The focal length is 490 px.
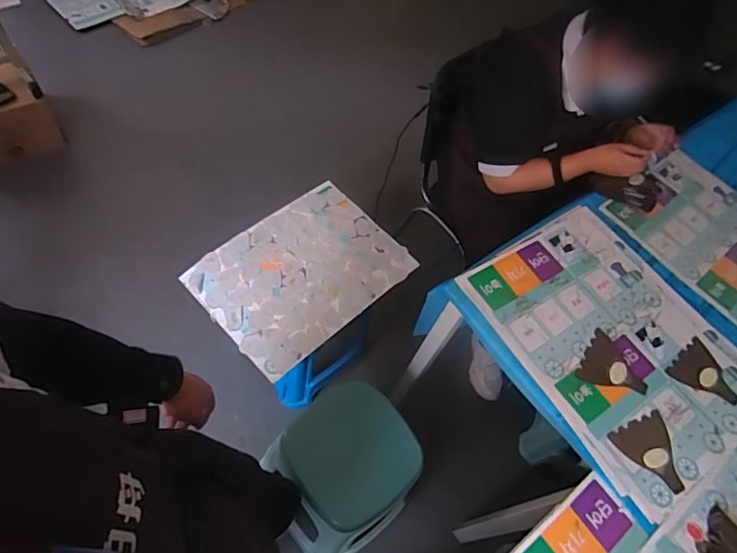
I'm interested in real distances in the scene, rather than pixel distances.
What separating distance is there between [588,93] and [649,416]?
731 mm

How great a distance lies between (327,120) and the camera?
98.37 inches

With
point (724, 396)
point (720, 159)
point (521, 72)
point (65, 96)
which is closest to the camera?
point (724, 396)

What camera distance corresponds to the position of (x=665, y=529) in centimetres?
80.2

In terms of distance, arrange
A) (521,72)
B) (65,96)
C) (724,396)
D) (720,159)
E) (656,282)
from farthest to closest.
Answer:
(65,96) > (720,159) > (521,72) > (656,282) > (724,396)

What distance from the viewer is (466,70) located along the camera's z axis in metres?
1.258

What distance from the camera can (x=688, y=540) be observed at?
796mm

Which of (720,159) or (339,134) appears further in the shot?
(339,134)

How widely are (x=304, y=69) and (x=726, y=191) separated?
2.106m

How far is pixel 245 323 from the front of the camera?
1.211 m

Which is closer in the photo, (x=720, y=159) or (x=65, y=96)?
(x=720, y=159)

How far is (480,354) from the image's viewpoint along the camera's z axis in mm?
1613

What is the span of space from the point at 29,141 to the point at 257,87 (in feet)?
3.714

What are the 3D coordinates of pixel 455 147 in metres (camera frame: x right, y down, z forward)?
(0.242, -0.359, 1.377)

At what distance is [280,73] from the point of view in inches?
104.39

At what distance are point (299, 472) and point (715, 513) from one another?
0.761 meters

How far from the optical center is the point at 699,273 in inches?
43.42

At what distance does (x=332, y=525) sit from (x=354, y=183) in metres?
1.601

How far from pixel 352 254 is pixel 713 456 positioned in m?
0.892

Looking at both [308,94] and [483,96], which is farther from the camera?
[308,94]

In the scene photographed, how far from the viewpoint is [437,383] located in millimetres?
1932

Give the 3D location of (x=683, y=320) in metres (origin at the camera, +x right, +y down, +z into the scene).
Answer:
(0.647, 0.091, 1.020)

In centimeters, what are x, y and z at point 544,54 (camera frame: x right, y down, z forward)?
(40.1, -50.7, 112.8)
